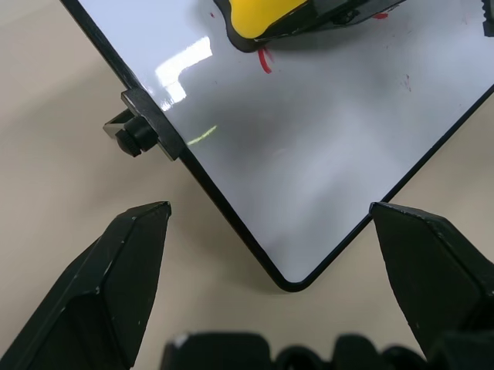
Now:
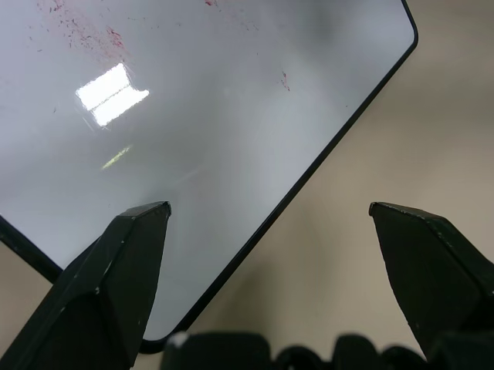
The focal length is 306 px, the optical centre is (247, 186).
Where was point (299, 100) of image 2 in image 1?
[416, 101]
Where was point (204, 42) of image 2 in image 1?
[346, 50]
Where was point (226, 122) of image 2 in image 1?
[356, 118]
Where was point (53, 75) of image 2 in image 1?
[243, 77]
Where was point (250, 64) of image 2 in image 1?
[379, 68]
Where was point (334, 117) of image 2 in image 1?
[444, 117]
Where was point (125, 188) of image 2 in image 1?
[283, 166]
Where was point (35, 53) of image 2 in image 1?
[234, 61]
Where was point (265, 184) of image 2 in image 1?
[380, 173]
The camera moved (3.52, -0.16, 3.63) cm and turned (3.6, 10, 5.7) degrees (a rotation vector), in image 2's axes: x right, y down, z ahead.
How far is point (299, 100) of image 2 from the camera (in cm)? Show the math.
Match in image 1: (416, 101)
Lens distortion: small
With the camera's turn undone = (416, 101) rotated by (-3.6, -10, -5.7) degrees = (343, 114)
Parallax in x = 343 - 299 = 44 px
Pixels from centre = 343 - 247 = 96 px
Depth = (focal length · move right - pixels from centre · move ahead) / parallax = (306 · 3.52 - 96 · 3.63) / 44 = (1077.12 - 348.48) / 44 = 728.64 / 44 = 16.6 cm
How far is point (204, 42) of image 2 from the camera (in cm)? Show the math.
Match in image 1: (346, 50)
Lens distortion: small
With the camera's turn undone = (346, 50) rotated by (-3.6, -10, -5.7) degrees = (276, 71)
Parallax in x = 276 - 204 = 72 px
Pixels from centre = 276 - 247 = 29 px
Depth = (focal length · move right - pixels from centre · move ahead) / parallax = (306 · 3.52 - 29 · 3.63) / 72 = (1077.12 - 105.27) / 72 = 971.85 / 72 = 13.5 cm
